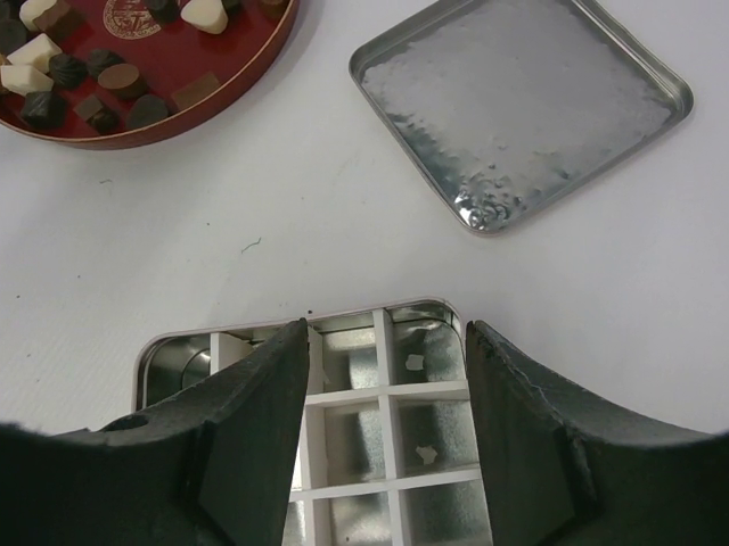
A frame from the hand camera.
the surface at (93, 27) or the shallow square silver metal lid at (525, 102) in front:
the shallow square silver metal lid at (525, 102)
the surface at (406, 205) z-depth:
33.9 cm
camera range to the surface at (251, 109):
38.7 cm
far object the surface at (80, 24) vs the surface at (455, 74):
the surface at (80, 24)
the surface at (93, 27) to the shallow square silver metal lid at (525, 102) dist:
37.3 cm
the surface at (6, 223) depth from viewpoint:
39.0 cm
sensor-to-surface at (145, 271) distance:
35.6 cm
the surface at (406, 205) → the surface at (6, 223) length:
30.7 cm
